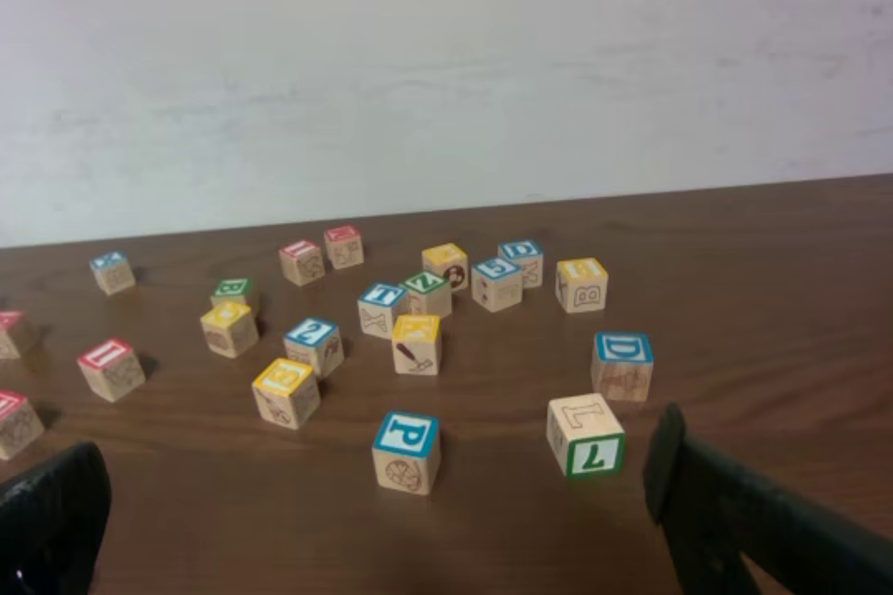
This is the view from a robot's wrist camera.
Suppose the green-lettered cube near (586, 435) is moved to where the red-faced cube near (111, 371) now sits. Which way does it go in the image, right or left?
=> left
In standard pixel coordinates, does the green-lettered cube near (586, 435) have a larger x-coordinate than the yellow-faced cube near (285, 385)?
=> yes
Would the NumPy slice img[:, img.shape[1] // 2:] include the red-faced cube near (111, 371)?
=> no
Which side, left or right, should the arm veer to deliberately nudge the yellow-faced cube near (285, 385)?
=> left
